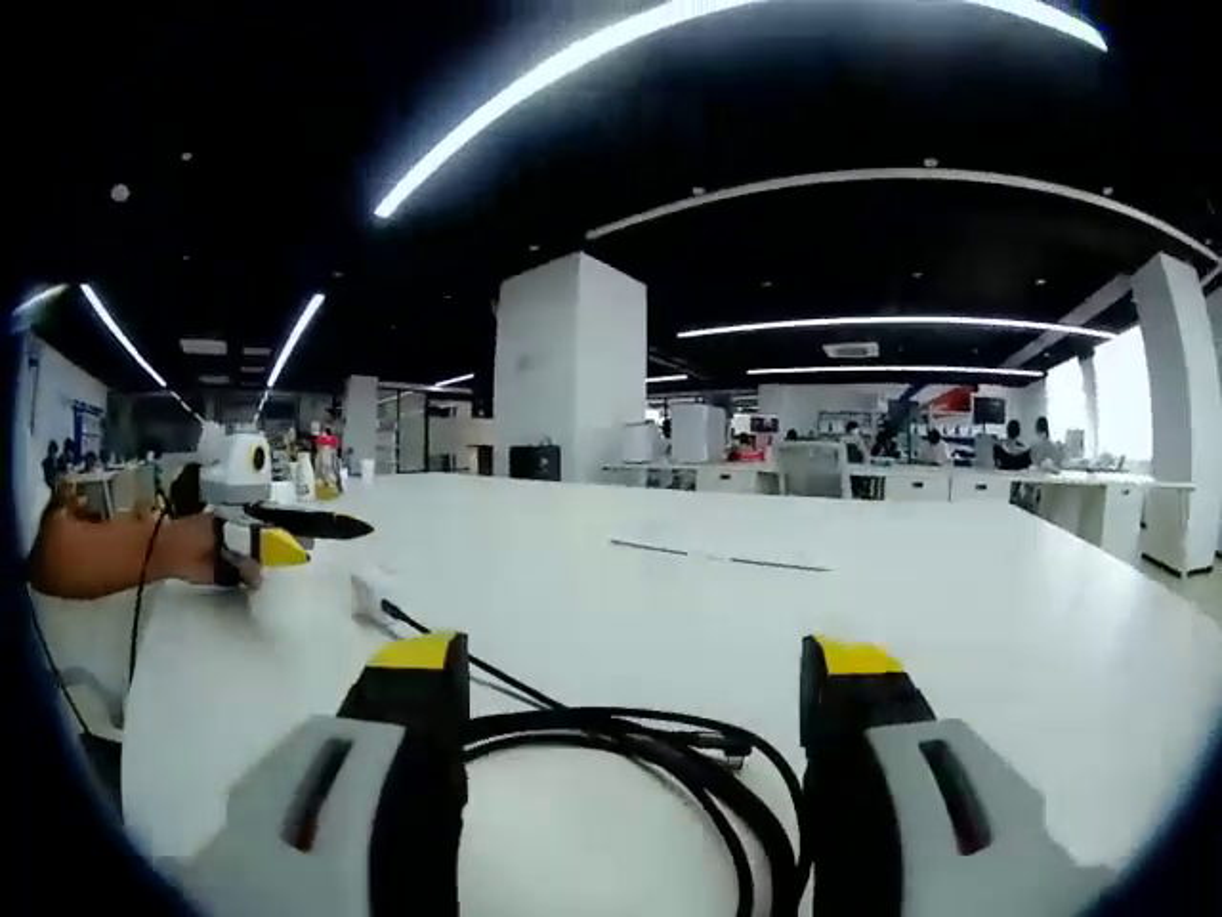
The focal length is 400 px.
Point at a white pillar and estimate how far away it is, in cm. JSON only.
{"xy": [568, 373], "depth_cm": 323.7}
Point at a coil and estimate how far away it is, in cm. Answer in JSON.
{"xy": [659, 749], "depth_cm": 13.9}
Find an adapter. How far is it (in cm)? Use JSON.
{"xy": [369, 595], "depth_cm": 25.3}
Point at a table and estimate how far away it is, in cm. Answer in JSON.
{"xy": [955, 612], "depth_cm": 24.3}
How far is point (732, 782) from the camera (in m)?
0.119
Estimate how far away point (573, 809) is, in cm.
11.2
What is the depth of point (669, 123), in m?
1.737
